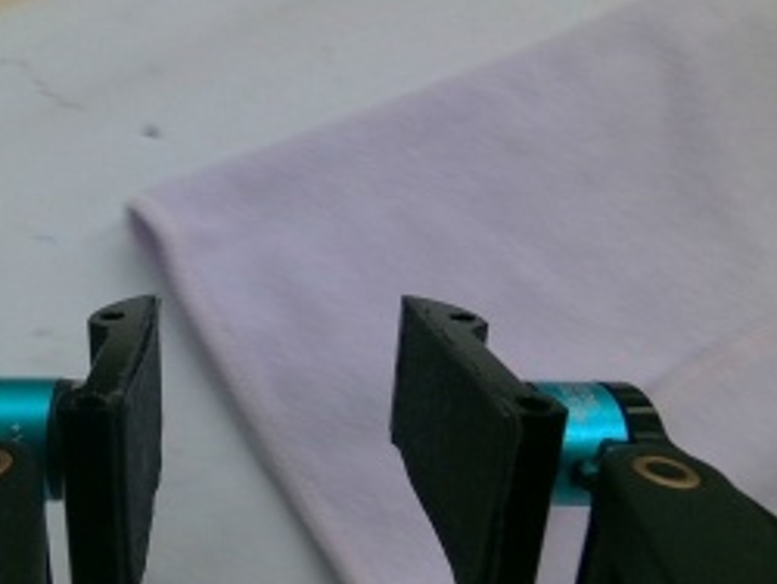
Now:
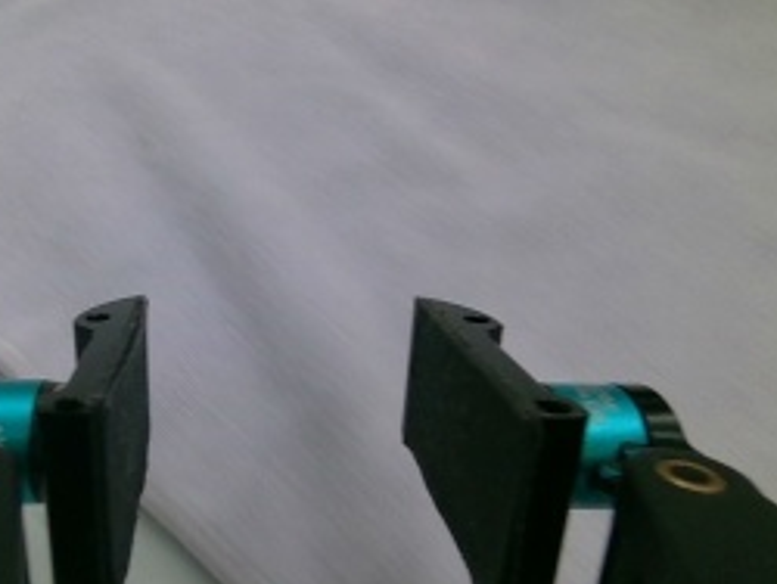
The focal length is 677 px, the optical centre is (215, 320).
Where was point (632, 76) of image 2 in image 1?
out of view
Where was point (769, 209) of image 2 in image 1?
out of view
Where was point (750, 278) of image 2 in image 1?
out of view
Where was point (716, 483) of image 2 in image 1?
on the gripper
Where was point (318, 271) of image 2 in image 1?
out of view
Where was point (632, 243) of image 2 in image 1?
out of view
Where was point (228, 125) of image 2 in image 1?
hidden
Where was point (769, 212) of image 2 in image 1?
out of view
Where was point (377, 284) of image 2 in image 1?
out of view
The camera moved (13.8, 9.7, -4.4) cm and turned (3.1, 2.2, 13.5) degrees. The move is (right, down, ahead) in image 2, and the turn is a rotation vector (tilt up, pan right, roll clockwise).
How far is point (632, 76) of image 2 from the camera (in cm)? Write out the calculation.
Match in image 1: out of view, so can't triangulate
Estimated depth ≈ 23.4 cm
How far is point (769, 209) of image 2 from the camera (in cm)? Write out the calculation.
Match in image 1: out of view, so can't triangulate
Estimated depth ≈ 19.8 cm
